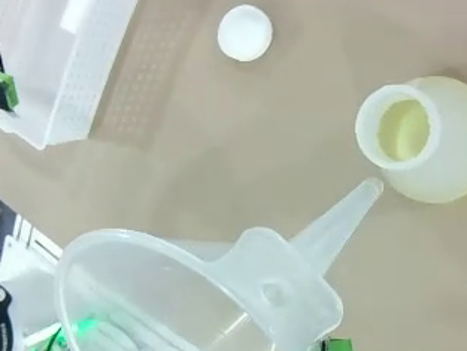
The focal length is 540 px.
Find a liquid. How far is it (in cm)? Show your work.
Location: (406, 130)
Endpoints: (403, 100), (403, 160)
Apparent size = 160 - 100 = 60 px
True size ~ 3.4 cm
Depth = focal length * true size / apparent size = 540 * 3.4 / 60 = 30.6 cm
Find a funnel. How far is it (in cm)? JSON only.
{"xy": [187, 332], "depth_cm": 16.7}
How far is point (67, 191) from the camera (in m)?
0.602
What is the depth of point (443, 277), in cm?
45.8
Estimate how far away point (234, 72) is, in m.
0.505
